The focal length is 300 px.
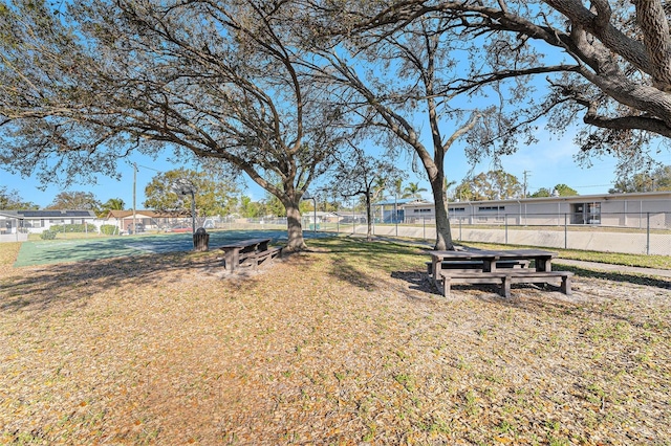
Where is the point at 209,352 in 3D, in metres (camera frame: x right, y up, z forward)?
(-1.53, -1.57, 3.65)

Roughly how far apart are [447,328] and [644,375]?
1.89 m

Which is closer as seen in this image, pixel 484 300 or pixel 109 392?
pixel 109 392

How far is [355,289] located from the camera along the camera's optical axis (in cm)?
620

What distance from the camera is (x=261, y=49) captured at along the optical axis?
24.4 ft

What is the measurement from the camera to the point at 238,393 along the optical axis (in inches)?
110

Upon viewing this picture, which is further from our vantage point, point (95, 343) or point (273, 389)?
point (95, 343)

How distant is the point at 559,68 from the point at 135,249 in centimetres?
1812

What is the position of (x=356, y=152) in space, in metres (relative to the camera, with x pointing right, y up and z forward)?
(0.98, 3.24, 13.76)

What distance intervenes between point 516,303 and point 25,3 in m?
9.79

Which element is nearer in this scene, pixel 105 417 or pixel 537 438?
pixel 537 438

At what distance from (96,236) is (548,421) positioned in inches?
1422

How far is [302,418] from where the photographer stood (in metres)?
2.44

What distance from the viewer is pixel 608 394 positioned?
8.57ft

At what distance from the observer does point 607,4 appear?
419 cm

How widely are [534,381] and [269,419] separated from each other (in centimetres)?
243

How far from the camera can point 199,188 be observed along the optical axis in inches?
1587

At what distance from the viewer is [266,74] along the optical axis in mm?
8703

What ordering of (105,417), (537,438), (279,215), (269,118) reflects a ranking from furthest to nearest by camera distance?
(279,215) > (269,118) > (105,417) > (537,438)

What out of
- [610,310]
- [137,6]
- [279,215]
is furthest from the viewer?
[279,215]

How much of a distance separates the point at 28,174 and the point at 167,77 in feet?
16.6

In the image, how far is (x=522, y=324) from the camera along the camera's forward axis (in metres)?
4.21

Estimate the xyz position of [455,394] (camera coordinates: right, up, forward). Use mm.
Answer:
(1063, -1517, 2662)
